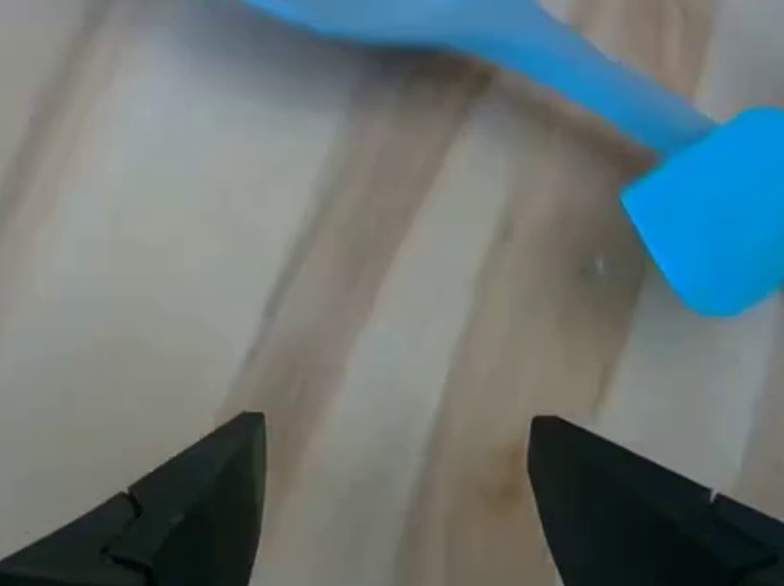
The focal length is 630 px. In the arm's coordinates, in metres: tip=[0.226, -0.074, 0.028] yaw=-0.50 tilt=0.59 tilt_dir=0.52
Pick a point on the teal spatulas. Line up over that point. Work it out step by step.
Teal spatulas: pixel (736, 217)
Going straight down, the gripper lands at: (351, 437)
Gap right in the image ~ 0.081 m
Gap up in the image ~ 0.048 m
Image right, in the arm's axes = (cos(yaw), sin(yaw)) = (cos(-0.50), sin(-0.50)) = (0.878, -0.479)
Image up, in the arm's axes = (-sin(yaw), cos(yaw)) = (0.479, 0.878)
Move = gap right * image right + gap up * image up = 0.081 * (0.878, -0.479) + 0.048 * (0.479, 0.878) = (0.094, 0.003) m
New position = tip + move = (0.226, -0.074) + (0.094, 0.003) = (0.320, -0.071) m
Distance to move = sqrt(0.094**2 + 0.003**2) = 0.094 m
Lined up before the move (within 0.02 m)? 0.094 >= 0.02, so no
